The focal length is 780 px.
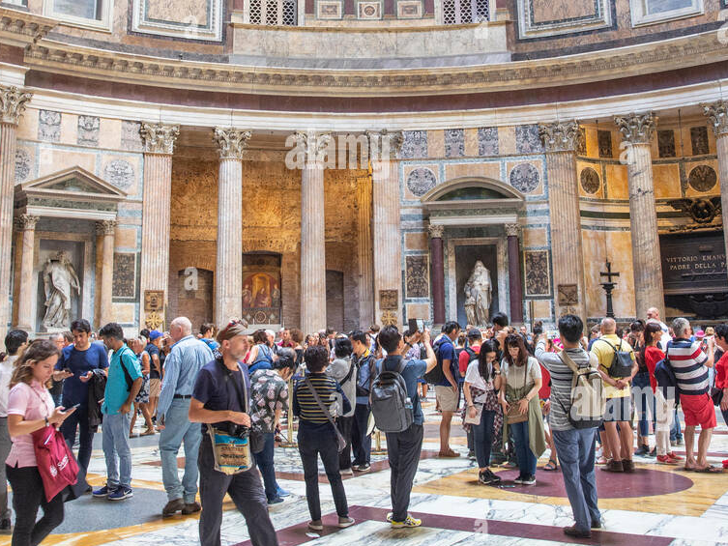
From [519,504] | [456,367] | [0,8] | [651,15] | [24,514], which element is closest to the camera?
[24,514]

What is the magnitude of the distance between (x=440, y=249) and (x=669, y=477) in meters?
12.7

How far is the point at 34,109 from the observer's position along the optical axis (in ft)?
62.0

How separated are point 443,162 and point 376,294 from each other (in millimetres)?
4099

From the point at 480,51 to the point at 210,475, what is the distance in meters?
19.1

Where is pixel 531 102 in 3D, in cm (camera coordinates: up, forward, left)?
(471, 2140, -460)

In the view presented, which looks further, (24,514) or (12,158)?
(12,158)

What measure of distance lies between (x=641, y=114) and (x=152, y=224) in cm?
1309

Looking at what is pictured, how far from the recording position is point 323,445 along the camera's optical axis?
21.2ft

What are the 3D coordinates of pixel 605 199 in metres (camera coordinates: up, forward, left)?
(2.09, 22.08, -6.76)

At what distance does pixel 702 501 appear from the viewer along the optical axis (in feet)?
24.2

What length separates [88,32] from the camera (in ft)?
65.5

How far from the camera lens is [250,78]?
68.9 feet

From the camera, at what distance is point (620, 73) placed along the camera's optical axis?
20.7 meters

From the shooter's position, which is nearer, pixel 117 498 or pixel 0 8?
pixel 117 498

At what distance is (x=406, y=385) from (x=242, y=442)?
231 centimetres

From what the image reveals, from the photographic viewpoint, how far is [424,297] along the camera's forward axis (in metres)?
21.0

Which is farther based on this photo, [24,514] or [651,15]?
[651,15]

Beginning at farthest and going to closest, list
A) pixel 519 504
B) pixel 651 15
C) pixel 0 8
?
pixel 651 15 > pixel 0 8 > pixel 519 504

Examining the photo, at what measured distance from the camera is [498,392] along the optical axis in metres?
8.49

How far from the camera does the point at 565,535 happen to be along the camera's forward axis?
624 cm

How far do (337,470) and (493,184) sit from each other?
15385mm

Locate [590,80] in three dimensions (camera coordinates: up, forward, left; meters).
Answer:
(5.21, 20.98, -6.10)
